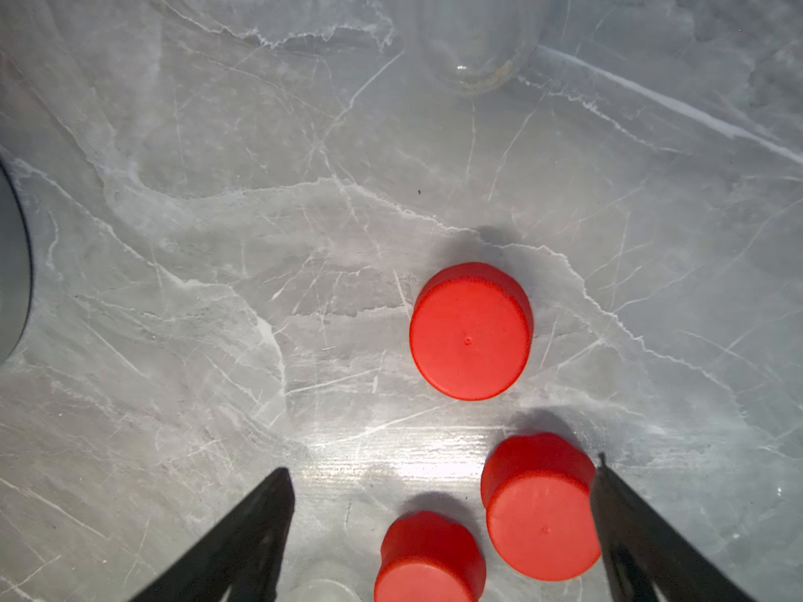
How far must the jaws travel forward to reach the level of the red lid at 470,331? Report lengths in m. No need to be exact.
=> 0.09
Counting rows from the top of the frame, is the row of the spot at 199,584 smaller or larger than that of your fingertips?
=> Larger
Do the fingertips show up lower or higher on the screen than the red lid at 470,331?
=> Lower
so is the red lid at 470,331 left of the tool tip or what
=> No
